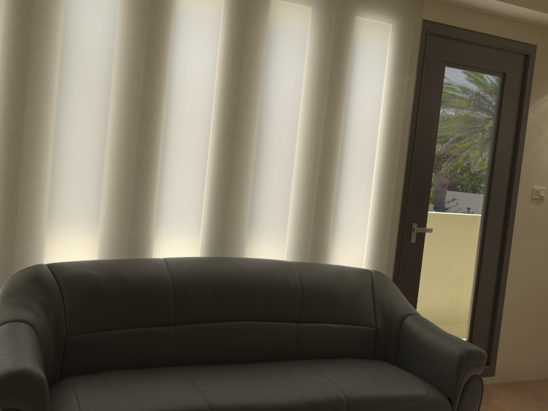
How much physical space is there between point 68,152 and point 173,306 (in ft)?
3.12

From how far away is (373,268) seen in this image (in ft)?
13.6

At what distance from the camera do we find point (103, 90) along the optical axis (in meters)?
3.37

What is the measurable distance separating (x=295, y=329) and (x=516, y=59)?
2528mm

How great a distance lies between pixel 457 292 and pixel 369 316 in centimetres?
116

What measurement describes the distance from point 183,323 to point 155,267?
31 centimetres

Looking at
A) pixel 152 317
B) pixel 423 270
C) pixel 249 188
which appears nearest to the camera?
pixel 152 317

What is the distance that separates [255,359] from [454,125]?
2.13m

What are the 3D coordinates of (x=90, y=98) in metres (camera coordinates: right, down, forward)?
(-0.94, -0.55, 3.35)

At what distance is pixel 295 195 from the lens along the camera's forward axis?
12.7 feet

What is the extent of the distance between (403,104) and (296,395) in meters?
2.04

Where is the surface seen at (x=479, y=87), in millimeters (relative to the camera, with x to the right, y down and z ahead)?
(1421, -814, 4413)

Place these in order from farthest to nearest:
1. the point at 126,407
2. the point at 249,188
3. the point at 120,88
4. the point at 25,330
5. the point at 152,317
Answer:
the point at 249,188 → the point at 120,88 → the point at 152,317 → the point at 25,330 → the point at 126,407

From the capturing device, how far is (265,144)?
3.75 metres

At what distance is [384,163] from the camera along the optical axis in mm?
4091

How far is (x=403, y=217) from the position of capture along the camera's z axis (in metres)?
4.22

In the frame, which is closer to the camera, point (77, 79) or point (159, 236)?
point (77, 79)

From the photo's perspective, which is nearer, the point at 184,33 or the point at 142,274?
the point at 142,274

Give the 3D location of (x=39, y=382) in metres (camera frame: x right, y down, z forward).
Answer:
(-0.85, 0.65, 2.41)

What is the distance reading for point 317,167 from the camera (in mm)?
3905

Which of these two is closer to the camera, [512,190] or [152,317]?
[152,317]

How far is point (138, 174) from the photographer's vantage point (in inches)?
137

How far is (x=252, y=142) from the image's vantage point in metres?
3.72
